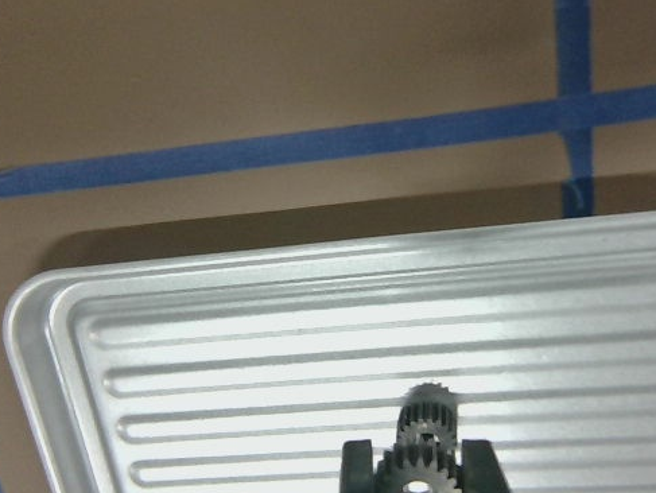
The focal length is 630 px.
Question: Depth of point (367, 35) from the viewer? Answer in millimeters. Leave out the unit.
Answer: 191

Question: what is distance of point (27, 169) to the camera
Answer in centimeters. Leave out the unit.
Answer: 22.3

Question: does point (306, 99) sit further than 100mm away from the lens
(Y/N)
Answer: Y

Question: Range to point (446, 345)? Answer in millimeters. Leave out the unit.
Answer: 213

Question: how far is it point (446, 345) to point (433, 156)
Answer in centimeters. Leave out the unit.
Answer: 6.5

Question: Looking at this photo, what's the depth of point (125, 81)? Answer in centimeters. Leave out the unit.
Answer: 20.8

